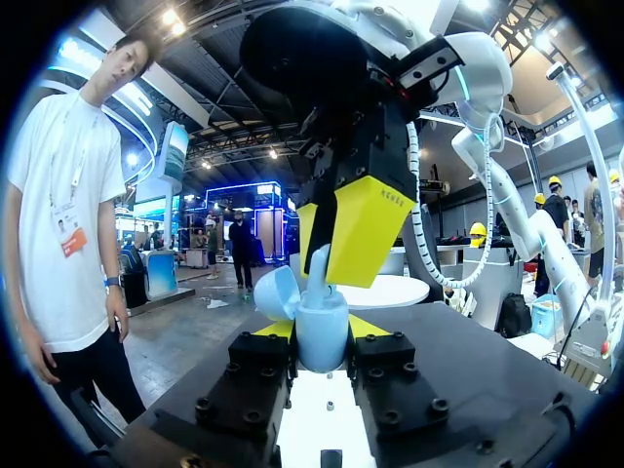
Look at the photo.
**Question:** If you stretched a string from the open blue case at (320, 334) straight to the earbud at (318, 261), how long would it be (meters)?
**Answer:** 0.03 meters

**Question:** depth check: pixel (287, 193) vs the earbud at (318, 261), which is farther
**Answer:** pixel (287, 193)

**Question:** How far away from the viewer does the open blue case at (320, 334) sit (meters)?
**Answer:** 0.07 meters

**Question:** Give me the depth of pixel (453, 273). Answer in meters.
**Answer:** 2.04 meters

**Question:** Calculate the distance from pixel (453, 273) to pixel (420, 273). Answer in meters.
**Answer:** 1.32 meters

